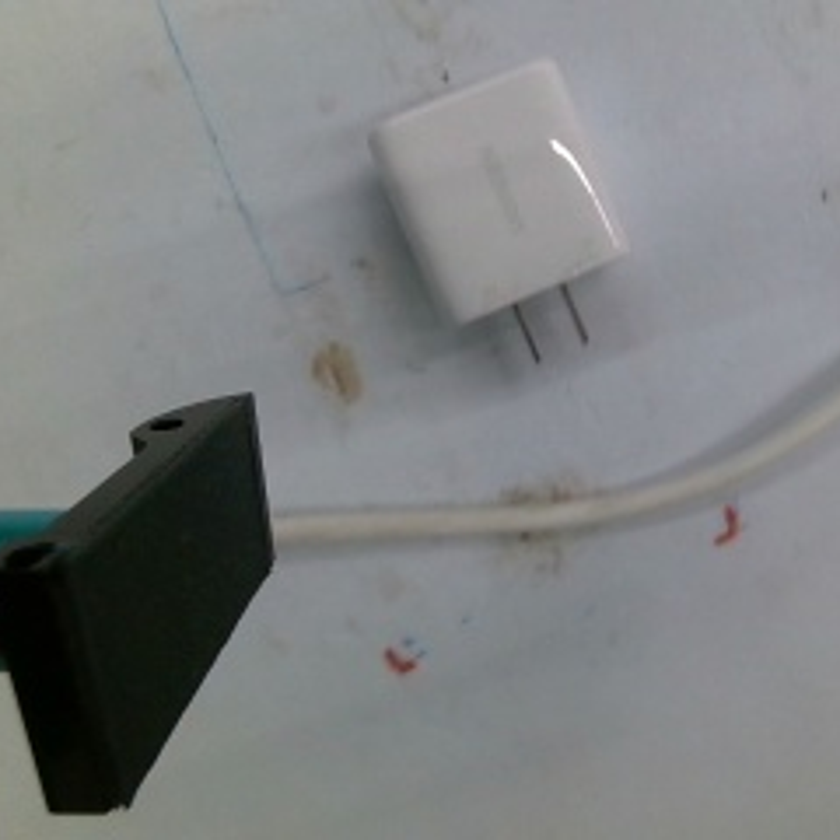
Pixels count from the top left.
I'm curious how wide the white UGREEN charger at [498, 197] is.
[A] 139 mm [B] 243 mm [C] 80 mm [D] 46 mm
D
Estimate depth: the white UGREEN charger at [498, 197].
[A] 171 mm [B] 111 mm
A
